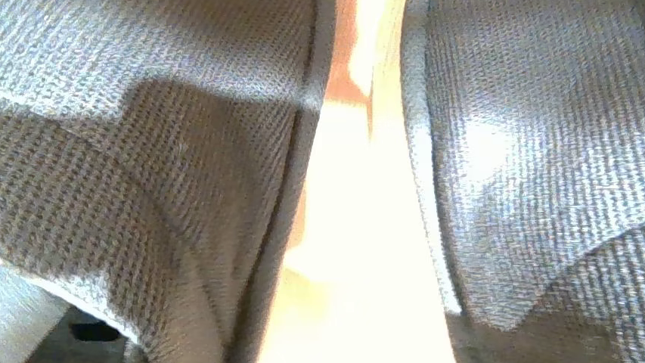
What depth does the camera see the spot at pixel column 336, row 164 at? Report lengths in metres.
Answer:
about 0.157 m
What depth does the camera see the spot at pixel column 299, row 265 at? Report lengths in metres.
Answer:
about 0.164 m
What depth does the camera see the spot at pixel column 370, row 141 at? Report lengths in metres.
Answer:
about 0.156 m
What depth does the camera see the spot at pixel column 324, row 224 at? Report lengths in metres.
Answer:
about 0.161 m
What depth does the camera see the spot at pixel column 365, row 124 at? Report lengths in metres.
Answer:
about 0.154 m
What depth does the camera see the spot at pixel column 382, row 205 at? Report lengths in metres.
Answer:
about 0.159 m
